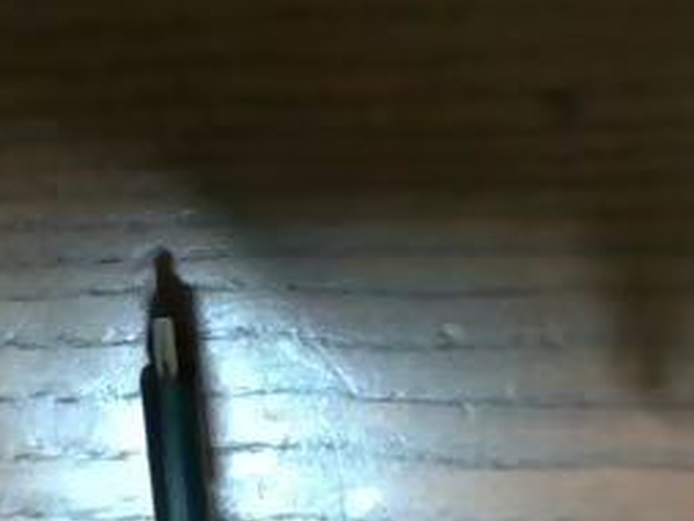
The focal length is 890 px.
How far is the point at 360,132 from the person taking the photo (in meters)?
0.100

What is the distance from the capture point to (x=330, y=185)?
10.2 centimetres

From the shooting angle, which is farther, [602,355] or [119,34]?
[602,355]

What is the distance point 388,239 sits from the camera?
10.5 cm

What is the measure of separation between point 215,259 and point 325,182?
1.5cm

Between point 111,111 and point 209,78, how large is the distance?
12 millimetres

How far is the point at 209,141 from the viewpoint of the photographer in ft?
0.323

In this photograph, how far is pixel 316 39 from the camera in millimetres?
96

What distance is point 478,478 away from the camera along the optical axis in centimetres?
11.8

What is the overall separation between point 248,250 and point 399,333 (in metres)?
0.021

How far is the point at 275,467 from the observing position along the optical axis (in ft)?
0.375

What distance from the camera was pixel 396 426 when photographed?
11.4 centimetres

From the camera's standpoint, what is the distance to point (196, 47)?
0.095 meters

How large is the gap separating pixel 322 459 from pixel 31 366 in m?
0.039

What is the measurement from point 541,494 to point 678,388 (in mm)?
22

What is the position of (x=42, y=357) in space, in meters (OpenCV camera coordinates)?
(-0.037, 0.012, 0.104)

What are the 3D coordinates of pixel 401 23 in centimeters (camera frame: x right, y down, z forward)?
(0.6, -2.5, 9.7)

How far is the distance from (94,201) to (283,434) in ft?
0.124

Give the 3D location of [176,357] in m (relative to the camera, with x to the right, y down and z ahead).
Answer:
(-0.021, 0.012, 0.107)
